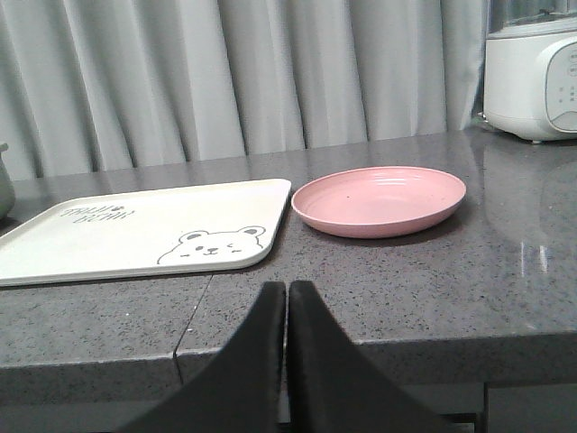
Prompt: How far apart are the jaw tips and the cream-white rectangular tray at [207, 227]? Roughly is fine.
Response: 45 cm.

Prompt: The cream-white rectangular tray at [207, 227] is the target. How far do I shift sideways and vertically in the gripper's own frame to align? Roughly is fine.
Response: Left by 9 cm, down by 16 cm.

